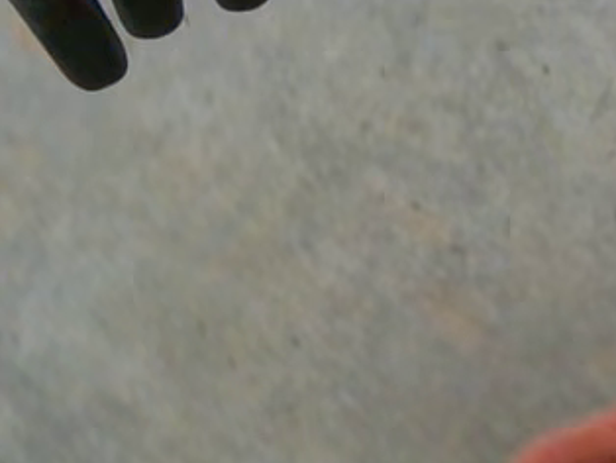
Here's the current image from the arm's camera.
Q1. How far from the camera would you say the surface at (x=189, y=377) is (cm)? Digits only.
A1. 42.1

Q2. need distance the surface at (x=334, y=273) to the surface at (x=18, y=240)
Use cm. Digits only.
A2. 17.4

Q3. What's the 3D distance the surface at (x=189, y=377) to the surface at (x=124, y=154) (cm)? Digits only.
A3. 13.0

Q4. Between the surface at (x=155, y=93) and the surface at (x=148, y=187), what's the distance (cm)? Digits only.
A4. 5.4

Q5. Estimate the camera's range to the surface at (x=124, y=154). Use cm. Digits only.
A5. 44.4

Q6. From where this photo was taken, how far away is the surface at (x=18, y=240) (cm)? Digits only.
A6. 43.8

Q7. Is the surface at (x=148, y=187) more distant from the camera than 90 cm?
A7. No.

